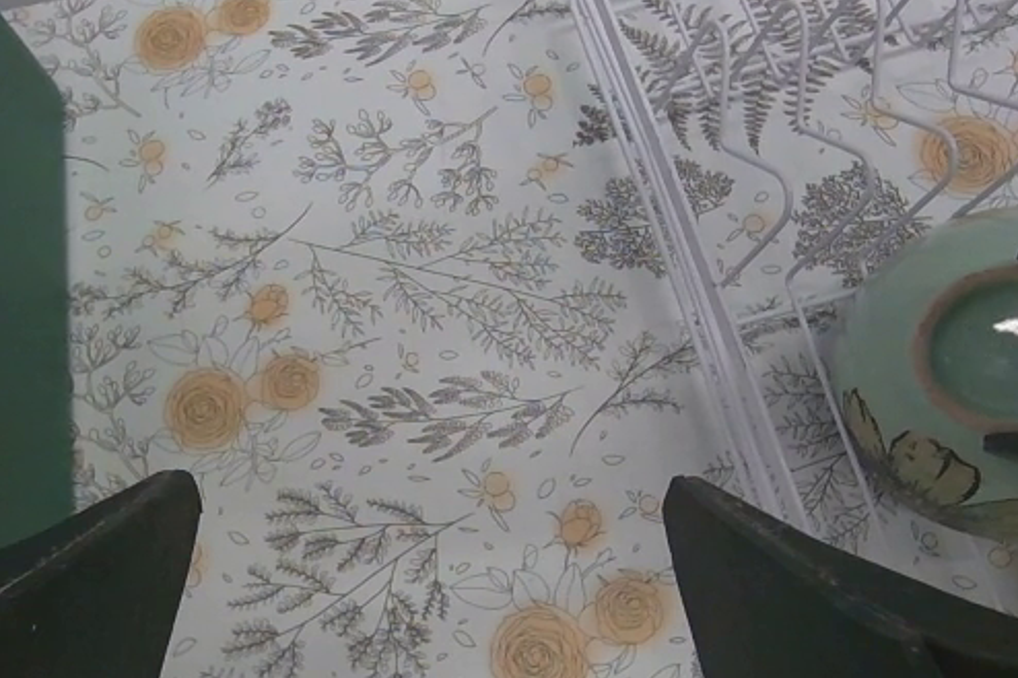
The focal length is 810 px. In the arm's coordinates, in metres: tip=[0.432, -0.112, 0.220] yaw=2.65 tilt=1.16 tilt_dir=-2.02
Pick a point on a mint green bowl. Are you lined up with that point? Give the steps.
Mint green bowl: pixel (963, 343)
Spot straight below the gripper: (476, 573)
Error right in the image ~ 0.157 m
Error up in the image ~ 0.063 m
Image right, in the arm's axes = (cos(yaw), sin(yaw)) = (cos(2.65), sin(2.65)) = (-0.882, 0.472)
Image up, in the arm's axes = (-sin(yaw), cos(yaw)) = (-0.472, -0.882)
Move = error right * image right + error up * image up = 0.157 * (-0.882, 0.472) + 0.063 * (-0.472, -0.882) = (-0.168, 0.019) m
Target = tip + move = (0.432, -0.112) + (-0.168, 0.019) = (0.264, -0.093) m
Length of the move = sqrt((-0.168)**2 + 0.019**2) = 0.169 m
Lined up (within 0.02 m)? 0.169 >= 0.02, so no
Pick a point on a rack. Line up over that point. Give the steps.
Rack: pixel (862, 13)
Spot straight below the gripper: (476, 573)
Error right in the image ~ 0.184 m
Error up in the image ~ 0.257 m
Image right, in the arm's axes = (cos(yaw), sin(yaw)) = (cos(2.65), sin(2.65)) = (-0.882, 0.472)
Image up, in the arm's axes = (-sin(yaw), cos(yaw)) = (-0.472, -0.882)
Move = error right * image right + error up * image up = 0.184 * (-0.882, 0.472) + 0.257 * (-0.472, -0.882) = (-0.284, -0.140) m
Target = tip + move = (0.432, -0.112) + (-0.284, -0.140) = (0.148, -0.252) m
Length of the move = sqrt((-0.284)**2 + (-0.140)**2) = 0.317 m
Lined up to begin with (within 0.02 m)? 0.317 >= 0.02, so no
